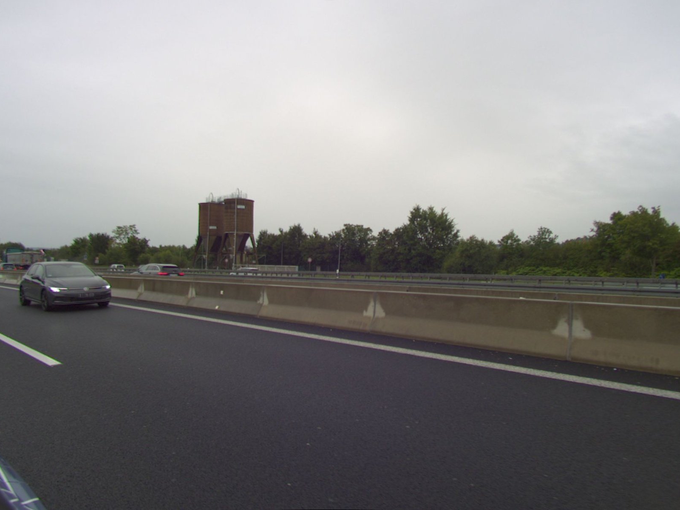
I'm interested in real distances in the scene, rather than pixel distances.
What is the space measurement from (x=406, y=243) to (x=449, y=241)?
7196 mm

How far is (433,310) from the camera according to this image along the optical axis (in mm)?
7623

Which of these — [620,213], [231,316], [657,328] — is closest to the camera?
[657,328]

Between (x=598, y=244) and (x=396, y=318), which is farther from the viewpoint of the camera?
(x=598, y=244)

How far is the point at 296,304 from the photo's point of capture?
391 inches

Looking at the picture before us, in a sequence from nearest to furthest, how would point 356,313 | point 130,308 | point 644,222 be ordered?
1. point 356,313
2. point 130,308
3. point 644,222

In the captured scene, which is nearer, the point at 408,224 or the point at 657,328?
the point at 657,328

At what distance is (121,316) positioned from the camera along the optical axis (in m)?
11.5

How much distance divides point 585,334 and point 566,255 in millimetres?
72650

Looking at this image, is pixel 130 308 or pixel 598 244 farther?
pixel 598 244

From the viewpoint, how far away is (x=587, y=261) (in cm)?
6714

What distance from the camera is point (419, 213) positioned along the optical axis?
70847 millimetres

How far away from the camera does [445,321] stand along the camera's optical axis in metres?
7.43

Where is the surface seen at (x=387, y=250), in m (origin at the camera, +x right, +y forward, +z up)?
(8.39, 74.45, 0.83)

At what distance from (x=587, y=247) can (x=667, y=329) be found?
7205cm

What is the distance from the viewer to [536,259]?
74655 millimetres

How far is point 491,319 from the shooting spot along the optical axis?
274 inches

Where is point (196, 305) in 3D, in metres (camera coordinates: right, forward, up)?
(-4.30, 12.60, -1.47)

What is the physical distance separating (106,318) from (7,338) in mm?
2813

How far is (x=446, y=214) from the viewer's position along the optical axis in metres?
69.3

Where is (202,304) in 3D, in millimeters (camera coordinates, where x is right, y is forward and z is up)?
(-4022, 12362, -1425)

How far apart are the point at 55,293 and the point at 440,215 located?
62.7 m

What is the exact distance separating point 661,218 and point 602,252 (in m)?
27.9
